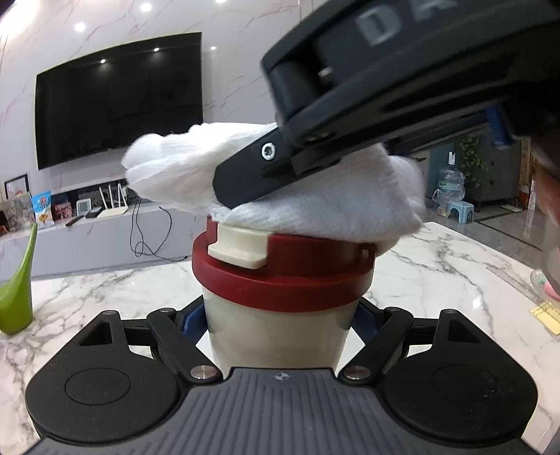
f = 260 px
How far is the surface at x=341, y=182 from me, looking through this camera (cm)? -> Somewhere near 7.8 centimeters.
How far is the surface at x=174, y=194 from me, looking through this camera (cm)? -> Somewhere near 10.3 centimeters.
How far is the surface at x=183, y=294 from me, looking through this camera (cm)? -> Somewhere near 39.4 centimeters.
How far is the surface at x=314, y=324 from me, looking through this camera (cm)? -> Somewhere near 9.1 centimeters.
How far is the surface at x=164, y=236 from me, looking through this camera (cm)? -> Somewhere near 139.2 centimeters.
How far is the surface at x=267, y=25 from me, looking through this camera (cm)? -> Somewhere near 135.4 centimeters.
